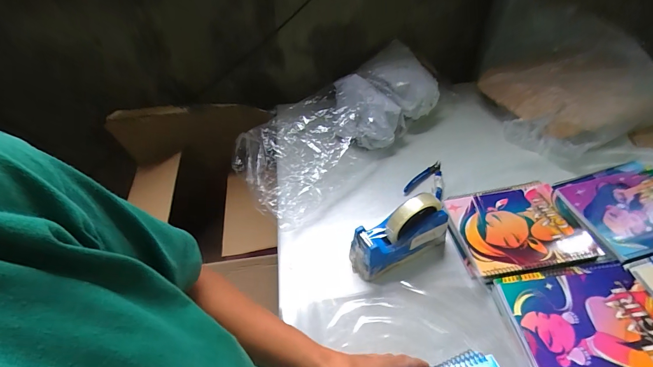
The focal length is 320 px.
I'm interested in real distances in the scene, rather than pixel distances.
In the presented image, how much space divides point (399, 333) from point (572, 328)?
228 millimetres

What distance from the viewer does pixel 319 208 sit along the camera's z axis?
61.9 centimetres

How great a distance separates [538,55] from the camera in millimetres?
732

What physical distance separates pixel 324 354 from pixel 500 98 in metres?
0.688

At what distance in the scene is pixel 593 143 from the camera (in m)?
0.611

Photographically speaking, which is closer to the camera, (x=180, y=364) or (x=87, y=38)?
(x=180, y=364)

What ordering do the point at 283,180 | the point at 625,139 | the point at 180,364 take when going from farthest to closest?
1. the point at 625,139
2. the point at 283,180
3. the point at 180,364

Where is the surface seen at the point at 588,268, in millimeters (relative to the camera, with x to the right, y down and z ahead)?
(393, 128, 480)

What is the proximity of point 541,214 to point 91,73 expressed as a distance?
3.536 ft

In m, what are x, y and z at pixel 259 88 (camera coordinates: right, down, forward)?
(-0.206, -0.292, 0.982)

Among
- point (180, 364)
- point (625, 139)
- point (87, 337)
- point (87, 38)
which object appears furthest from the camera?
point (87, 38)

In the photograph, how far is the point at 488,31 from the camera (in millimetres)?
807

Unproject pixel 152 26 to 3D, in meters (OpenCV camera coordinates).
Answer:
(-0.438, -0.395, 0.804)

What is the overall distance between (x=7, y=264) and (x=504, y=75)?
881 millimetres

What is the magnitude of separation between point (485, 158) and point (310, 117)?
386 millimetres

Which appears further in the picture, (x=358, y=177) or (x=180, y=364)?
(x=358, y=177)

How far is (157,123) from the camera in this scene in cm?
75.5

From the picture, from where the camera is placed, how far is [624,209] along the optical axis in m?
0.545

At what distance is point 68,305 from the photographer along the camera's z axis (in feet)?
0.543

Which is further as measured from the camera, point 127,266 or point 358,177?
point 358,177

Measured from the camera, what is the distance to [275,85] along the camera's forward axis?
97.9cm

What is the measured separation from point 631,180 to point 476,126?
296 millimetres

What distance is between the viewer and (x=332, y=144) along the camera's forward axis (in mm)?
621
